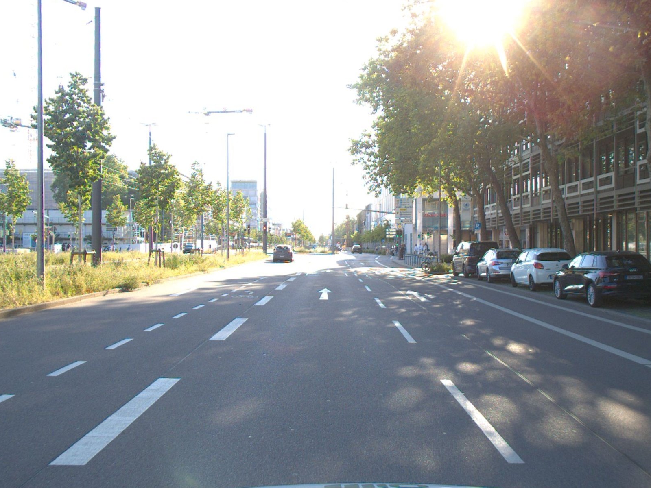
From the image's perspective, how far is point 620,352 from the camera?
383 inches

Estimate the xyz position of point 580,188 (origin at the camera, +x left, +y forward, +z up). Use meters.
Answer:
(-16.12, 41.20, 3.35)

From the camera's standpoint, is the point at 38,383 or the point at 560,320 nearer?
the point at 38,383

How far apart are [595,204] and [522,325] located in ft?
93.5

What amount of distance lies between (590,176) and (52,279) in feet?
107

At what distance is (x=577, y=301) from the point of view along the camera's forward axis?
18.8m

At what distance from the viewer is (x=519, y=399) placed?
260 inches

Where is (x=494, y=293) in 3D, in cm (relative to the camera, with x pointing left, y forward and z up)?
(-566, 2189, -157)

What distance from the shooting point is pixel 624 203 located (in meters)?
37.4

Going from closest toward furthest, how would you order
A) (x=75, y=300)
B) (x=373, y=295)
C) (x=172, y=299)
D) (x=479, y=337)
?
(x=479, y=337)
(x=75, y=300)
(x=172, y=299)
(x=373, y=295)

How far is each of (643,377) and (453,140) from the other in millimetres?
23720

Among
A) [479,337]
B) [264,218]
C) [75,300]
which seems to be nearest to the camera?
[479,337]

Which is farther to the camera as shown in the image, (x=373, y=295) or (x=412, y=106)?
(x=412, y=106)

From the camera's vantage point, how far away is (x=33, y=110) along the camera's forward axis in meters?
19.6

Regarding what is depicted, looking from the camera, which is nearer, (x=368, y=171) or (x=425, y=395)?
(x=425, y=395)

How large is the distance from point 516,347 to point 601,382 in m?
2.52

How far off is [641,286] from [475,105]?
13.2m

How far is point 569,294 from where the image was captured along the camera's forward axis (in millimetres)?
21068

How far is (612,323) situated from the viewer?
13644mm

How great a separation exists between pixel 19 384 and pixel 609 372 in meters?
6.81

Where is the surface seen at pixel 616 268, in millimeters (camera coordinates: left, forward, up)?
(-7630, 17053, -609)

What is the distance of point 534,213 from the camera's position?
53.5 m

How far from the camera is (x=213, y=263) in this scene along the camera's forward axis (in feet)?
126
